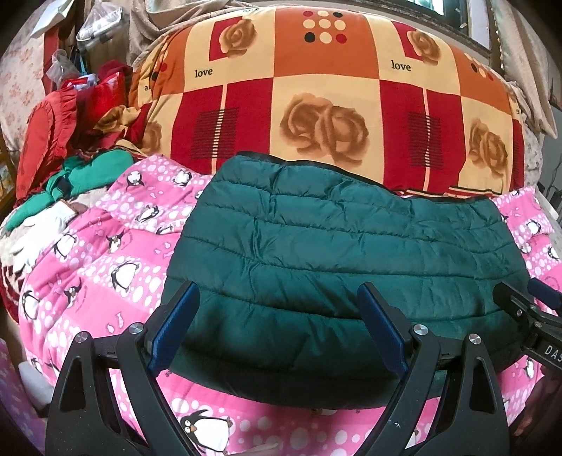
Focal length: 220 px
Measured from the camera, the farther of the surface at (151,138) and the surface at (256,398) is the surface at (151,138).
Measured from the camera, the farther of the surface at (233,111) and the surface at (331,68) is the surface at (233,111).
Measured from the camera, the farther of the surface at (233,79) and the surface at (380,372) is the surface at (233,79).
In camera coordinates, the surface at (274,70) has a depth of 429 mm.
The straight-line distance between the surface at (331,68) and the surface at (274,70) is 140 mm.
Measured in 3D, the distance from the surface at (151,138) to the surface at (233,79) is 280 mm.
